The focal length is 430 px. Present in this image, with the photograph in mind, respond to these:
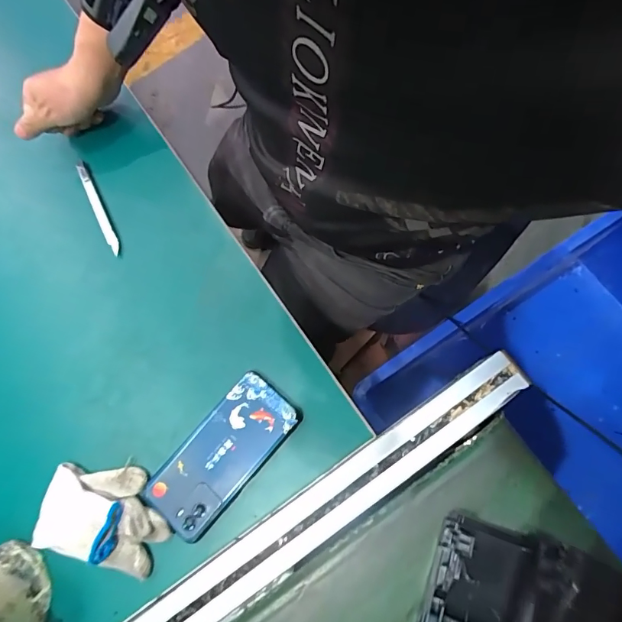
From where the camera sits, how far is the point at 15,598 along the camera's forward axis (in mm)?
409

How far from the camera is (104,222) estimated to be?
1.713 ft

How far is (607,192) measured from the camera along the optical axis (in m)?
0.20

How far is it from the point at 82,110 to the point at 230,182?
0.22 m

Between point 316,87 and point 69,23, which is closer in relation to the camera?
point 316,87

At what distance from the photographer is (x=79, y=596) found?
0.42 m

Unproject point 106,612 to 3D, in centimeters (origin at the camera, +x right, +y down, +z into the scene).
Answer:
(-19.9, 29.3, 42.0)

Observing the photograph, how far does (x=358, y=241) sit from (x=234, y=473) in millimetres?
273

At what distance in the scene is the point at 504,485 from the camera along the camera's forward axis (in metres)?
0.38

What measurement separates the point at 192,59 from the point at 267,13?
151.2cm

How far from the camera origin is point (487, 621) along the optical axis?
322mm

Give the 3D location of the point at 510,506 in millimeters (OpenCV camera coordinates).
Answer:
(173, 169, 374)

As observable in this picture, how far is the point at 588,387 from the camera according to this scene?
85.3 cm

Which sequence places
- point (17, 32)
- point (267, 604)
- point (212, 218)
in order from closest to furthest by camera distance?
point (267, 604) → point (212, 218) → point (17, 32)

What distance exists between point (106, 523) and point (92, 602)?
0.280 feet

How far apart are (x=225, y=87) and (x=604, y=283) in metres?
1.33

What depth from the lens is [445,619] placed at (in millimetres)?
321

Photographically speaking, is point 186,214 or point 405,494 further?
point 186,214

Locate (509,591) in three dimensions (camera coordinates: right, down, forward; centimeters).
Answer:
(15.1, 21.3, 32.8)

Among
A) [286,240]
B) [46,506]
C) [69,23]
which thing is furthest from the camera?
[69,23]

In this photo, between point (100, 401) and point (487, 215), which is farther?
point (100, 401)

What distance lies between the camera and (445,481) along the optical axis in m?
0.38

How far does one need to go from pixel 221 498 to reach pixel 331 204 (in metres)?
0.30
